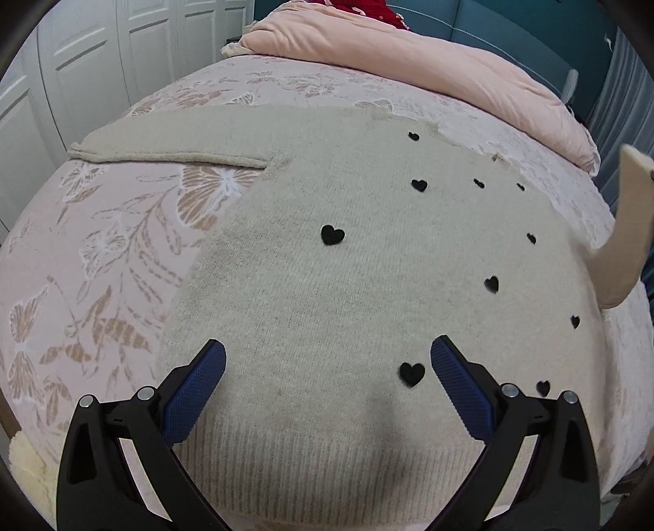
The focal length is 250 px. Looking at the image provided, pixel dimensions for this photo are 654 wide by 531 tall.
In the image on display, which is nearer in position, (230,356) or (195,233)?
(230,356)

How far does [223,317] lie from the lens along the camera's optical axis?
6.39 inches

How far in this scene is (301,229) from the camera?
0.210 m

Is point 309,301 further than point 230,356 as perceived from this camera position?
Yes

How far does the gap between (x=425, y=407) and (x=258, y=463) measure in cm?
11.6

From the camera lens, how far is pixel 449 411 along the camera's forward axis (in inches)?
5.61

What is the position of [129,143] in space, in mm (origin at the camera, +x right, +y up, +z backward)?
(-316, 196, -274)

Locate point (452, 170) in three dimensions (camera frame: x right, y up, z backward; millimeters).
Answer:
(185, 140, -317)

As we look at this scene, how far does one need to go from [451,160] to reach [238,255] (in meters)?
0.341

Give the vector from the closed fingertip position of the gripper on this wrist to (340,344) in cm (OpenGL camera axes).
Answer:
(0.9, -1.8, -3.2)

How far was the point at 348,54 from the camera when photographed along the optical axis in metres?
0.575

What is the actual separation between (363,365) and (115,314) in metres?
0.197

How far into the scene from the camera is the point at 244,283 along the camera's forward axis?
178 mm

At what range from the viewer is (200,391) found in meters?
0.082

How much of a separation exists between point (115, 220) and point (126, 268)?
75mm

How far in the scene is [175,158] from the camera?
0.255m

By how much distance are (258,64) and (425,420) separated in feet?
2.772

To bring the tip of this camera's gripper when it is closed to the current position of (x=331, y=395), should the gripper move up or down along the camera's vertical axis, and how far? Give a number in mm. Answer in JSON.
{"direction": "down", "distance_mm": 47}

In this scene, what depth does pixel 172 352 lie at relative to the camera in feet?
0.472

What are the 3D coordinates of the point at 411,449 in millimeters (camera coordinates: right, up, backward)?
(56, -122, -126)

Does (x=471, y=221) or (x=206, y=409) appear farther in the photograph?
(x=471, y=221)

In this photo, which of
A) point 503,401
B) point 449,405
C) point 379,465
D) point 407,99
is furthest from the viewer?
point 407,99

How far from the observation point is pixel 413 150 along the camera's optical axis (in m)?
0.324

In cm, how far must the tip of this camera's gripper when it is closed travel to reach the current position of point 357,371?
4.6

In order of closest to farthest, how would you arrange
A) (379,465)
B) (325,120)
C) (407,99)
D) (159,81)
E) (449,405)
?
(379,465) < (449,405) < (325,120) < (407,99) < (159,81)

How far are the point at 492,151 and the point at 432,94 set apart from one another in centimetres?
32.8

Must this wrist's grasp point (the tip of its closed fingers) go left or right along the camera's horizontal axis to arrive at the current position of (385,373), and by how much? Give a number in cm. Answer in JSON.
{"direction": "right", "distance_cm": 4.0}
